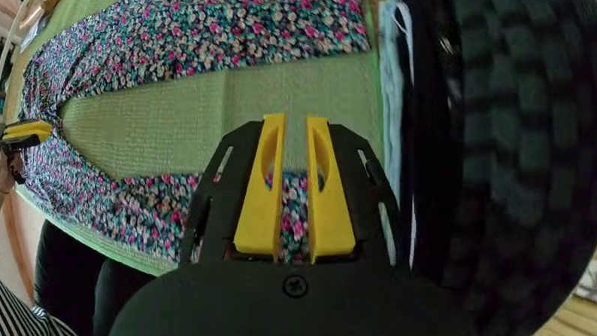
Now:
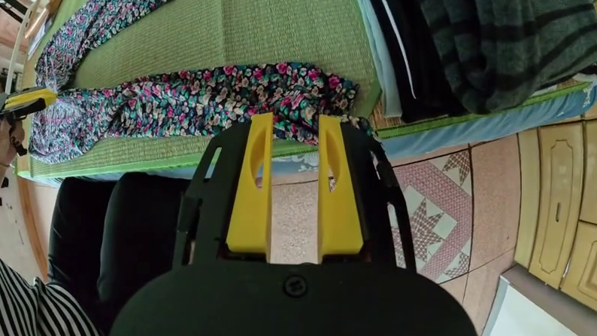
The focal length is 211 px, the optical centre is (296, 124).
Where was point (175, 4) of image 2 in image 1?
[167, 88]
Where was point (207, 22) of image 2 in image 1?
[203, 137]
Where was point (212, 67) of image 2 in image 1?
hidden
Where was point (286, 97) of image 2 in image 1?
hidden
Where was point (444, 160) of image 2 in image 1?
hidden
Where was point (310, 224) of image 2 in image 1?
hidden
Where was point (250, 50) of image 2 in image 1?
hidden
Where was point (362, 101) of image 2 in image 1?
hidden
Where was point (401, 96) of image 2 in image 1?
hidden
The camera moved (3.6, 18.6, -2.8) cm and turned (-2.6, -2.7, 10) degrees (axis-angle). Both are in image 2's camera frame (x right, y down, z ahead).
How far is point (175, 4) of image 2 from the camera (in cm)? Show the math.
Same point in image 1: (167, 88)
Lens distortion: too large to triangulate
Depth by eye ~ 31.4 cm
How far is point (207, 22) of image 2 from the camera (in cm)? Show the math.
Same point in image 1: (203, 137)
Lens distortion: too large to triangulate
Depth by eye ~ 29.6 cm
